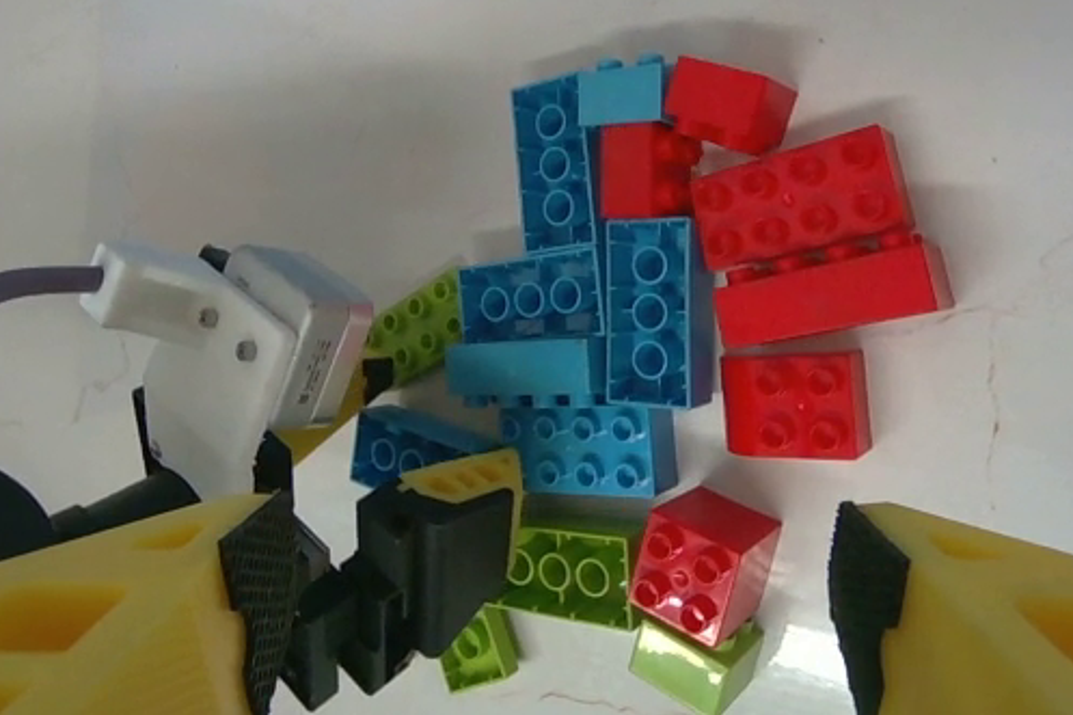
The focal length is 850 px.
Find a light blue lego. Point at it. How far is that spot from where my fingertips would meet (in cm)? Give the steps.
Where the fingertips would meet: pixel (565, 539), depth ≈ 9.4 cm
Light blue lego: pixel (659, 279), depth ≈ 28.7 cm
Forward = object depth − fingertip depth = 28.7 − 9.4 = 19.3 cm
Right of the fingertips ≈ 3.5 cm
Down from the fingertips ≈ -1.9 cm
Total distance = √(forward² + right² + down²) = √(19.3² + 3.5² + (-1.9)²) = 19.7 cm
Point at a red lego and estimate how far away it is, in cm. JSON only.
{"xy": [702, 564], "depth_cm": 25.7}
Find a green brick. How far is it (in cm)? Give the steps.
Location: (698, 677)
Edge pixels: (631, 669), (752, 672)
Apparent size = √((752 − 631)² + (672 − 669)²) = 121 px
True size ≈ 3.9 cm
Distance from the camera = focal length × true size ÷ apparent size = 850 × 3.9 ÷ 121 = 27.4 cm
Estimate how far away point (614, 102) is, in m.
0.289
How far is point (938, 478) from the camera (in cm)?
25.7
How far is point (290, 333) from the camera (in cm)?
22.5
